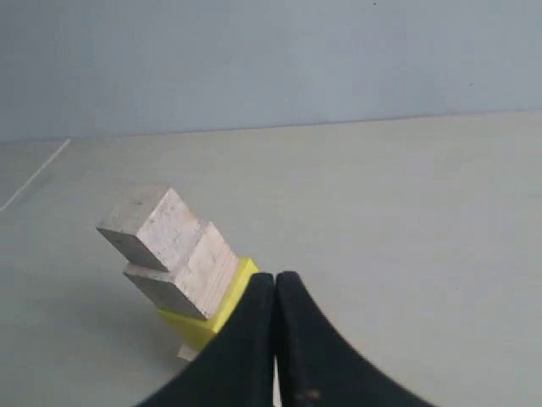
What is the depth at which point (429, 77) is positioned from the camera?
0.532 m

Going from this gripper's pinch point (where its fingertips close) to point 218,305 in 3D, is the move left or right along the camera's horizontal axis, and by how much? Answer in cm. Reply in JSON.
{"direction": "left", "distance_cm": 3.8}

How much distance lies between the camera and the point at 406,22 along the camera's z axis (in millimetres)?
490

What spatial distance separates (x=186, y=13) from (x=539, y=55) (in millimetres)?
445

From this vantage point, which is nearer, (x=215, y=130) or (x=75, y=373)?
(x=75, y=373)

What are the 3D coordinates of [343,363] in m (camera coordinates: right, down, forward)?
(0.013, 0.031, 0.073)

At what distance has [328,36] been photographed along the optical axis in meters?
0.541

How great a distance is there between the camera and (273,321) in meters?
0.095

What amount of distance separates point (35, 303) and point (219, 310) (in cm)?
43.7

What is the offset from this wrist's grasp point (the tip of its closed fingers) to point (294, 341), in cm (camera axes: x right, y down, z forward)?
(0.3, -0.4, -3.9)

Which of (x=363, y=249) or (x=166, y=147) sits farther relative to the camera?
(x=166, y=147)

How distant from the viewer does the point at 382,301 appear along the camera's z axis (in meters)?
0.409

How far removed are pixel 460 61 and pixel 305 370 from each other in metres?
0.517

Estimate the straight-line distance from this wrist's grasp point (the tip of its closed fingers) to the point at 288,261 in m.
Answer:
0.371

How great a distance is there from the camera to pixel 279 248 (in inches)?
19.91

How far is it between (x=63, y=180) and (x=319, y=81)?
0.559 metres

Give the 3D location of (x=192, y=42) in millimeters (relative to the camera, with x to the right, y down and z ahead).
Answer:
(-115, -215, 629)

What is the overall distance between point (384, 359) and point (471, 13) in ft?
1.213

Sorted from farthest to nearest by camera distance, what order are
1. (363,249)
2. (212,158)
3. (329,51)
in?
(212,158) > (329,51) > (363,249)

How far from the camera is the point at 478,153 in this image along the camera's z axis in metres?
0.496

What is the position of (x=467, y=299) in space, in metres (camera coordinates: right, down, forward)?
(0.178, 0.103, 0.380)

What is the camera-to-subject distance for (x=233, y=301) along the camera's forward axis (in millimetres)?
300

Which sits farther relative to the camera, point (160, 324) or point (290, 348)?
point (160, 324)

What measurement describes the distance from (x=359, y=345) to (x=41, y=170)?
31.68 inches

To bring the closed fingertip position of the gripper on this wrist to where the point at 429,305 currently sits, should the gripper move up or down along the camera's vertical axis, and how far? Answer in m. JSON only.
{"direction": "down", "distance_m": 0.077}

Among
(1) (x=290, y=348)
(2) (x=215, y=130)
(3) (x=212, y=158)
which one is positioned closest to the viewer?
(1) (x=290, y=348)

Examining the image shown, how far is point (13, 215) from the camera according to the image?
0.816m
